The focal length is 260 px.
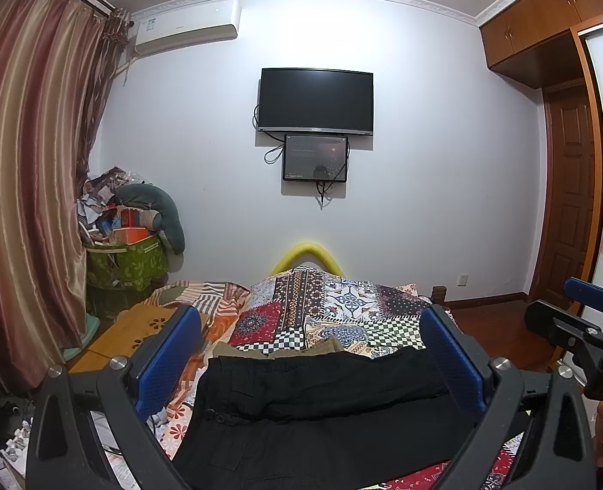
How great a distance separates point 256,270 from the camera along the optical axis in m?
1.833

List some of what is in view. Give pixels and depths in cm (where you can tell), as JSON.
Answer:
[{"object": "striped curtain", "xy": [22, 149]}, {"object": "olive garment", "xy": [321, 350], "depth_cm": 62.3}, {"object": "patchwork bedspread", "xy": [335, 308], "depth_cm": 87.2}, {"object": "green bin", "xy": [125, 265], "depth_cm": 133.6}, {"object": "TV", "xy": [316, 99], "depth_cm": 148.6}]

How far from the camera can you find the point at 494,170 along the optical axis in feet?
5.374

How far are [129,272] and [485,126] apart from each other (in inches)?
107.25

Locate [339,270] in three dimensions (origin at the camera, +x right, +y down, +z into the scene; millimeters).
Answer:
(262, 179, 1815)

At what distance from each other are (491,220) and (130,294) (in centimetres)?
269.4

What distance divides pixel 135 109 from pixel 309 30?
56.62 inches

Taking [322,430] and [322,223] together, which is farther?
[322,223]

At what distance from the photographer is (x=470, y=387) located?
0.224 feet

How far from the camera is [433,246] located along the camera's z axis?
5.900 ft

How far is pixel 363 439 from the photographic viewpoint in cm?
34.5

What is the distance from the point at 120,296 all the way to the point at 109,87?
1658 mm

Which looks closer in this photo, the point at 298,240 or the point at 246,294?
the point at 246,294

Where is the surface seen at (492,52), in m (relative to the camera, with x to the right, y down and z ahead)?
(1.554, -1.556, 1.276)

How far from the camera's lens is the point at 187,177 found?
1.678 meters

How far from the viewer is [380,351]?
62.1 cm

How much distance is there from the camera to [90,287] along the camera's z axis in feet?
4.466

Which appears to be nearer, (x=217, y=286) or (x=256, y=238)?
(x=217, y=286)
